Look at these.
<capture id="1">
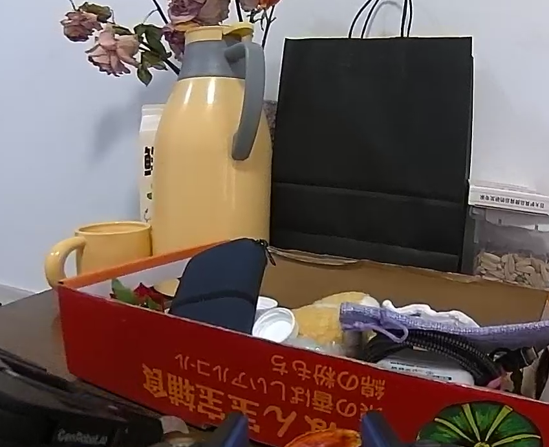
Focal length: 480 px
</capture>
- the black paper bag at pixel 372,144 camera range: 58.3 centimeters
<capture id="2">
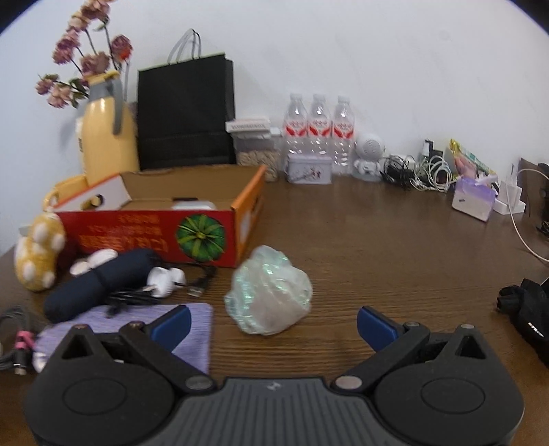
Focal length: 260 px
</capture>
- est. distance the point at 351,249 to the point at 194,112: 48.9 centimeters
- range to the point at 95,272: 19.9 centimeters
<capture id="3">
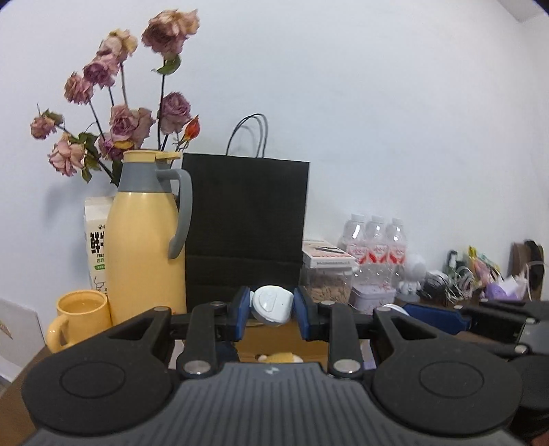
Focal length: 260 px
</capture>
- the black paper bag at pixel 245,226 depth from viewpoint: 49.9 centimeters
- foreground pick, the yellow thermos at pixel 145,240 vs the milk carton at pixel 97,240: the yellow thermos
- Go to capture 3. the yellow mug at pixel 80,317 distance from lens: 28.5 centimeters
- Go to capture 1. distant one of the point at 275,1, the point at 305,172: the point at 305,172
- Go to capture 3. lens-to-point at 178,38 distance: 26.1 centimeters
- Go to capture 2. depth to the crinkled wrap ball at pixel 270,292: 17.8 centimeters
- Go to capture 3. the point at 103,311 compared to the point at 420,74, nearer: the point at 103,311
